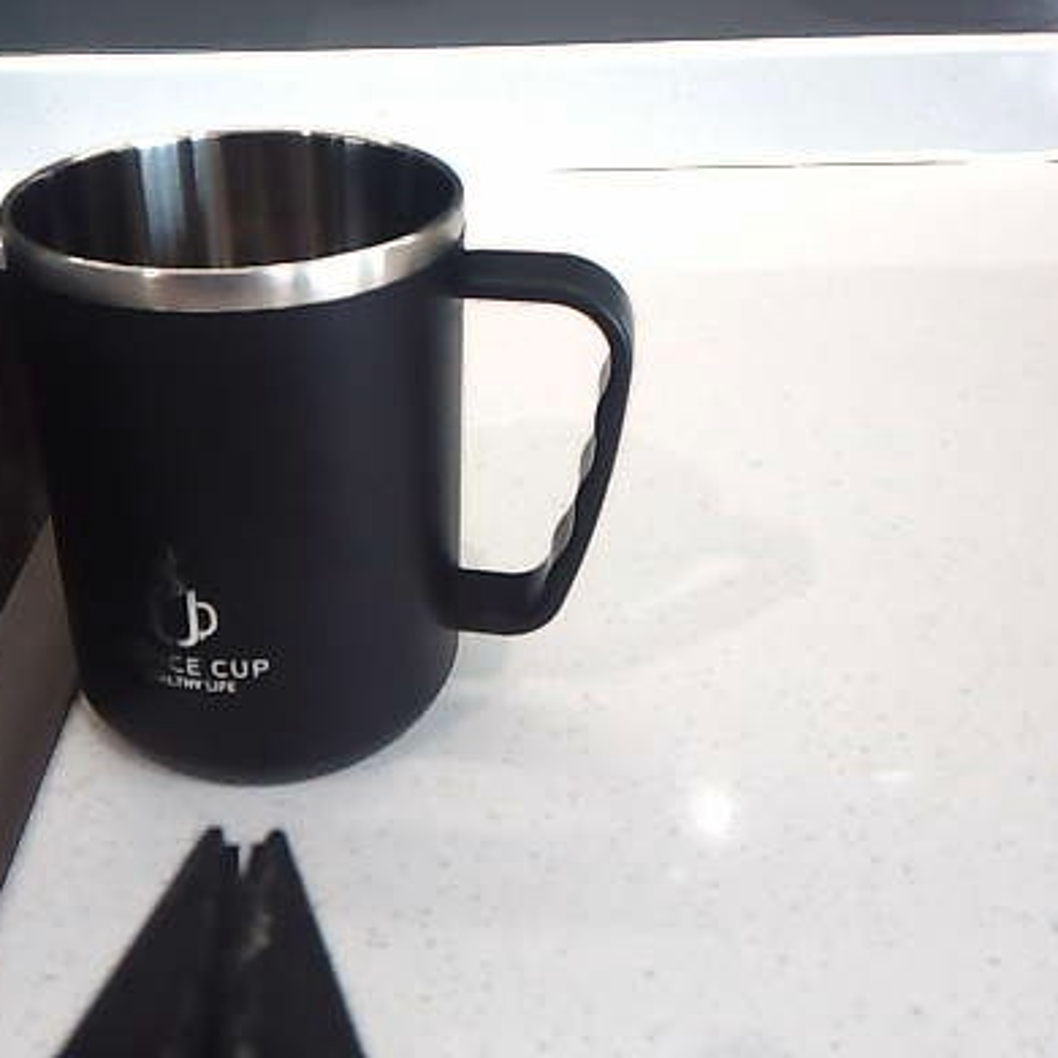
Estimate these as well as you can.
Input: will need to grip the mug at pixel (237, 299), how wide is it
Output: 10.6 cm
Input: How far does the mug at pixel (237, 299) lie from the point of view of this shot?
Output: 18.9 cm
